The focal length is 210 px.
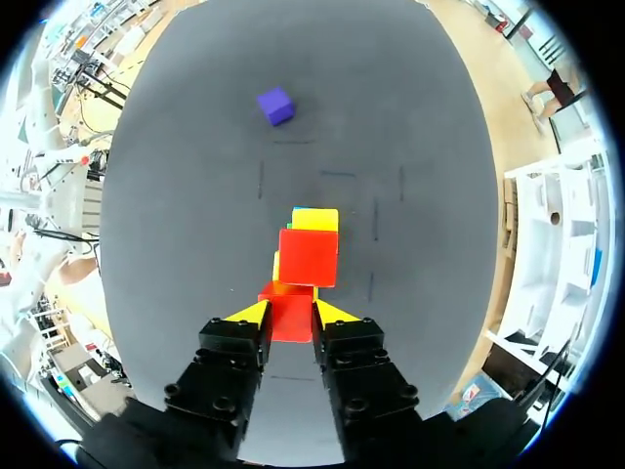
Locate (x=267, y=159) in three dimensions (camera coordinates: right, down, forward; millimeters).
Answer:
(-37, -78, 228)

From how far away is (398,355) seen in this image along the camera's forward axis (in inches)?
8.46

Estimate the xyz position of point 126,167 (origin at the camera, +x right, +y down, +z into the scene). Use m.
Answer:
(-0.292, -0.102, 0.248)

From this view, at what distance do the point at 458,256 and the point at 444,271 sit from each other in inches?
1.14

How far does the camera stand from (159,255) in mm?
240

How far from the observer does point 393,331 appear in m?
0.216

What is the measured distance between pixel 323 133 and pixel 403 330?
10.38 inches

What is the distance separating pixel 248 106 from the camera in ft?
0.754

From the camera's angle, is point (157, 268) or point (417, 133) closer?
point (417, 133)

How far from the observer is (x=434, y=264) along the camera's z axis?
21.2 cm

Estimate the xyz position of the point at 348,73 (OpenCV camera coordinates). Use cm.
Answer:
(6.7, -21.1, 21.9)

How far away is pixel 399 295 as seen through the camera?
216mm

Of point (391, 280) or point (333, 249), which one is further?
point (391, 280)

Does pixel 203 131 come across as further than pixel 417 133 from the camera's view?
Yes

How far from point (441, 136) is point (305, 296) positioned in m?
0.270

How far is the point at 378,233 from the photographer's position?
21.8 centimetres

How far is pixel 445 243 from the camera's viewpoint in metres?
0.210

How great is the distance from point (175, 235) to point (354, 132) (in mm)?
261

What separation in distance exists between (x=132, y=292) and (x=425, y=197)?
453 millimetres

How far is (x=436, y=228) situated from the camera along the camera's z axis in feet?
0.695

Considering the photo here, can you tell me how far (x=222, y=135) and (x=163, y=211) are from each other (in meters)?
0.130
